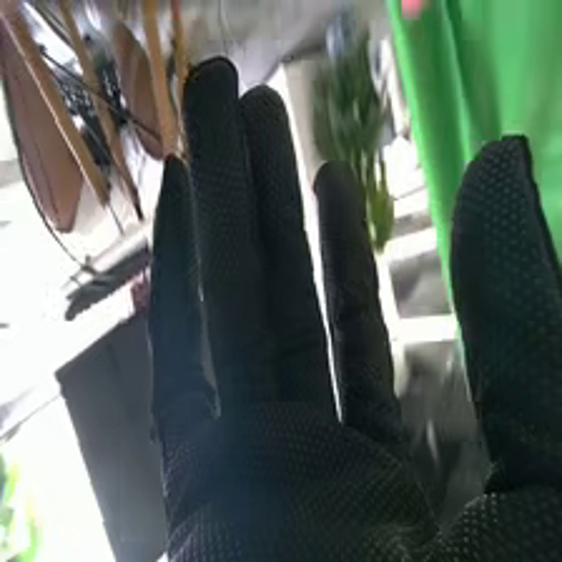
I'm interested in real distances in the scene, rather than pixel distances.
The distance of point column 545, row 124 from point column 422, row 91 is about 17.3 inches.
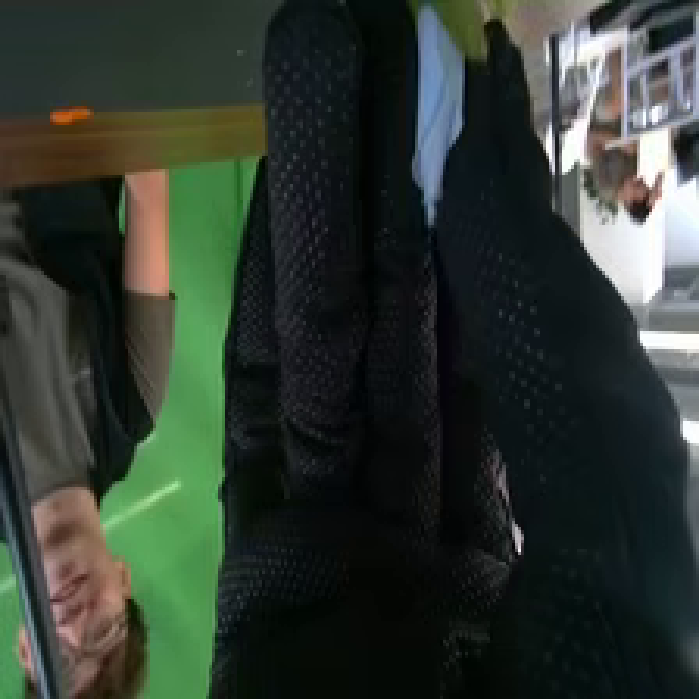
The distance of point column 35, row 313 from point column 63, row 341 is about 1.8 inches.
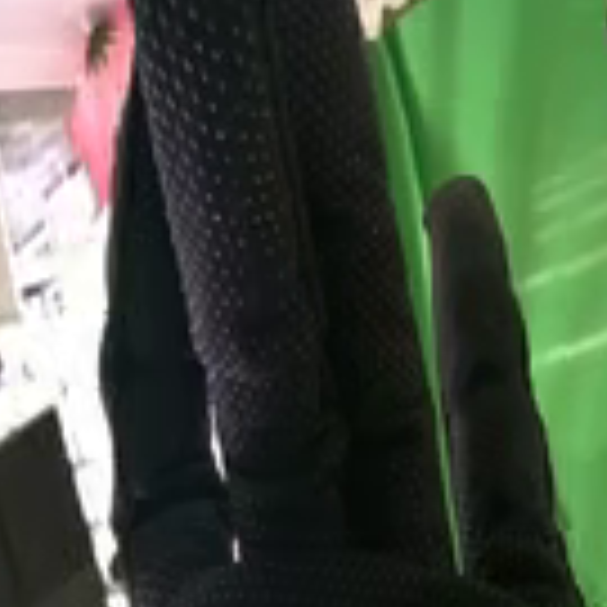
The distance of point column 429, row 38 from point column 411, row 218 is about 10.9 inches.
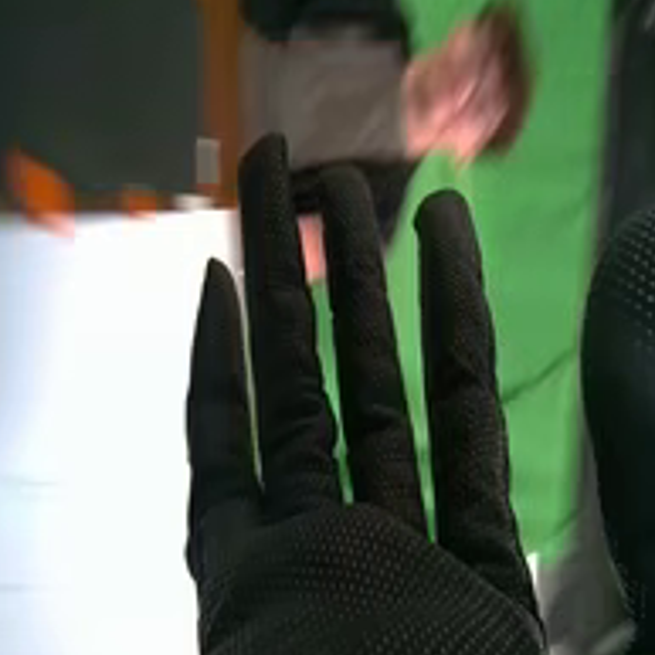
The distance of point column 232, row 15 from point column 188, row 106 is about 6.4 inches.
